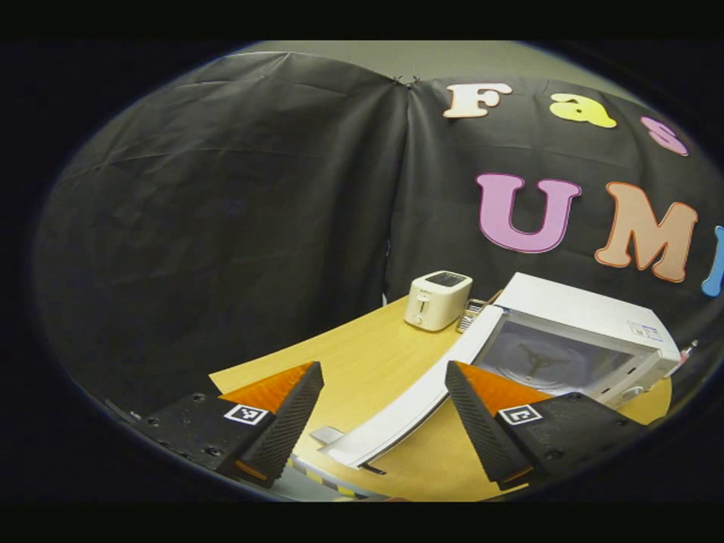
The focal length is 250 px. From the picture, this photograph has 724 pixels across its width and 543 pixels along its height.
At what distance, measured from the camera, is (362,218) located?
0.811 meters

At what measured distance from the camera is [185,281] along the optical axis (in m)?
0.509

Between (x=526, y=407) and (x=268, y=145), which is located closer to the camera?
(x=526, y=407)

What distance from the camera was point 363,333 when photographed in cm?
62.1

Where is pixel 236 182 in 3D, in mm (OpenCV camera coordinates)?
(-332, -259, 529)

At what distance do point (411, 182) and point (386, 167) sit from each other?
11.2cm

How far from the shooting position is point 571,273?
1.613 ft

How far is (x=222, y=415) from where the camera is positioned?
0.065 meters

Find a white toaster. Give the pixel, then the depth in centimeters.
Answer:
(437, 300), 59.9 centimeters

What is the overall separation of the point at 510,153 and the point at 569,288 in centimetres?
48.0

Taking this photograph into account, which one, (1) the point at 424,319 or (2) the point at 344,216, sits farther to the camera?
(2) the point at 344,216

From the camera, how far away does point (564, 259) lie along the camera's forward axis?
501 mm

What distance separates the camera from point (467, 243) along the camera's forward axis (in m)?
0.736

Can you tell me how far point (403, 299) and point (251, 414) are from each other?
807 mm

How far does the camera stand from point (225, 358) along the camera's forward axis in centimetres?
62.2

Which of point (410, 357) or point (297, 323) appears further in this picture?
point (297, 323)

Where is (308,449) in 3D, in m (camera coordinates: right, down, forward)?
(-0.094, 0.313, 0.273)

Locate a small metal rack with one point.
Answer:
(470, 316)

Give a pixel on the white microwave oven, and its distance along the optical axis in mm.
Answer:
[576, 331], 231 mm

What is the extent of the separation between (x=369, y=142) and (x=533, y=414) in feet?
2.883
